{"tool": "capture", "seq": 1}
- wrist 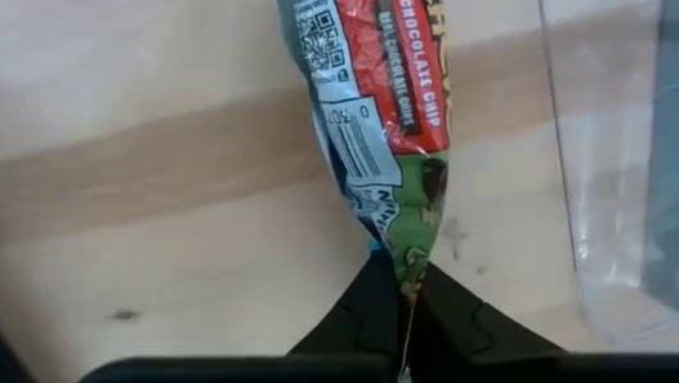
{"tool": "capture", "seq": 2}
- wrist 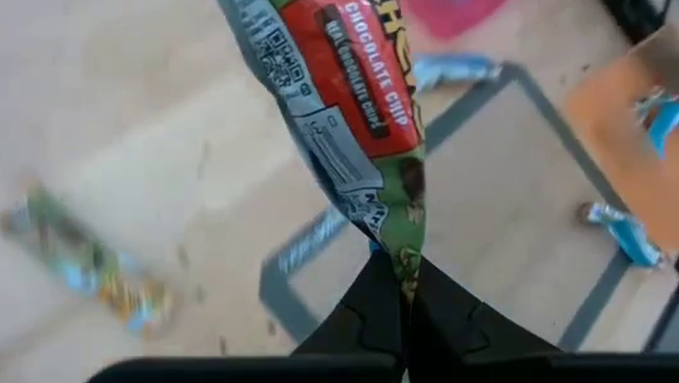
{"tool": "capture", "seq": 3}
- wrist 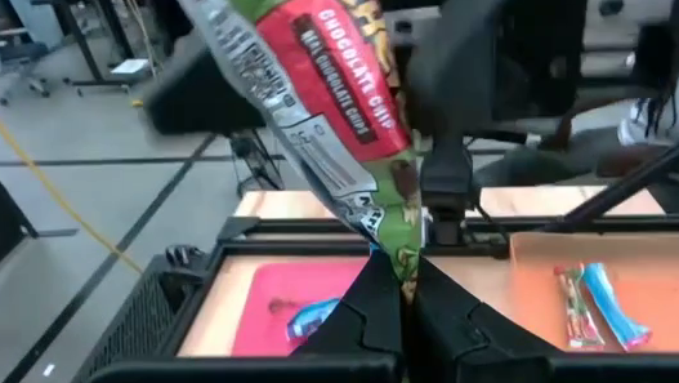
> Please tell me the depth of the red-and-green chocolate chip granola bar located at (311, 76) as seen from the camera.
8 centimeters.
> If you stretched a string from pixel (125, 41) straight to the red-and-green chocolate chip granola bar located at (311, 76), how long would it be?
498 centimeters.
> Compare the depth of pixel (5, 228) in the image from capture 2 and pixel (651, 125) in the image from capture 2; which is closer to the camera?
Pixel (5, 228) in the image from capture 2.
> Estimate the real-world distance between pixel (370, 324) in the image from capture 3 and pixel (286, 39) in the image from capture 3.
5 centimeters.
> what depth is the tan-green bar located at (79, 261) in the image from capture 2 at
29 centimeters.
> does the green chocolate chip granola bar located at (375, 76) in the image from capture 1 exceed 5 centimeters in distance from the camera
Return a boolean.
True
